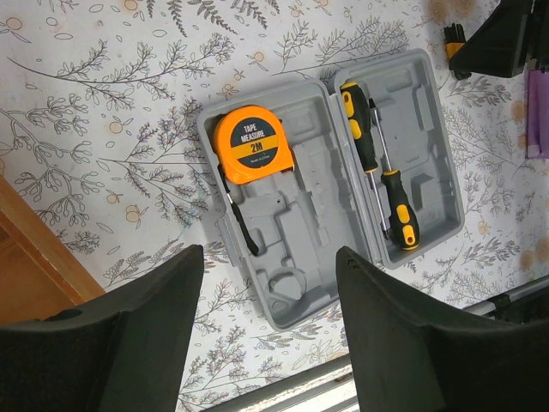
To reach the tool case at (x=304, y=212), the hand has to go right.
Measured at the fingertips, my distance to the tape measure is 14cm.
Relative to the end effector, the screwdriver at (x=405, y=227) falls on the right.
Depth-wise, along the approach, the screwdriver at (x=405, y=227) lies in front of the fingers by 12cm.
